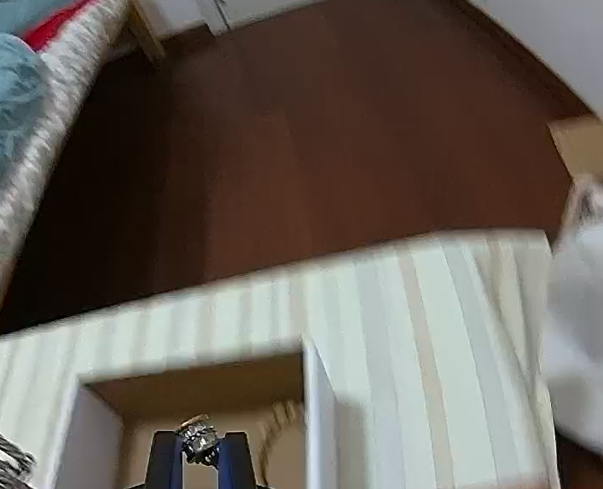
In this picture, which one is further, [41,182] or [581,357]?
[41,182]

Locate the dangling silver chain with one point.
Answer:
(11, 469)

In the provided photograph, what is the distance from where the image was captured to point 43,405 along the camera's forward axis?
43.3cm

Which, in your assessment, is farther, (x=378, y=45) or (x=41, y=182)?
(x=378, y=45)

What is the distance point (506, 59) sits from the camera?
4.885 ft

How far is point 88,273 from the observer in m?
1.27

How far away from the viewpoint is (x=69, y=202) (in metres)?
1.56

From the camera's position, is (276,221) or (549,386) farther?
(276,221)

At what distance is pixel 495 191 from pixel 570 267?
1.429 feet

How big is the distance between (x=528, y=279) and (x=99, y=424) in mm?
393

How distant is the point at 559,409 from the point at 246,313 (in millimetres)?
513

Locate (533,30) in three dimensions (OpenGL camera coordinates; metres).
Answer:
(0.655, 0.594, -1.264)

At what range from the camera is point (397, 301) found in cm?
41.7

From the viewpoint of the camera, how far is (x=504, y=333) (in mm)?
376

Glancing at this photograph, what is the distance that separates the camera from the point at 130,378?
13.73 inches

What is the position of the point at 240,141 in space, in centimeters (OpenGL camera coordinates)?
(-17.2, 30.2, -151.7)

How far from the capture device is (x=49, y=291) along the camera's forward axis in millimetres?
1266

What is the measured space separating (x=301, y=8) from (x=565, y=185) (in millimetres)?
1559

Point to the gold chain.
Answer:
(277, 422)
